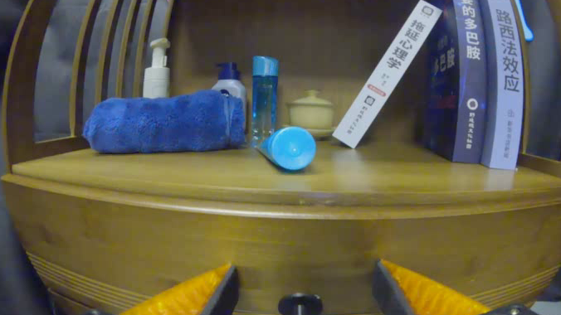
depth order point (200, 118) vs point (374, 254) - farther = point (200, 118)
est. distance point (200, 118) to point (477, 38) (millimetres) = 312
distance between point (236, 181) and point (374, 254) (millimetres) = 92
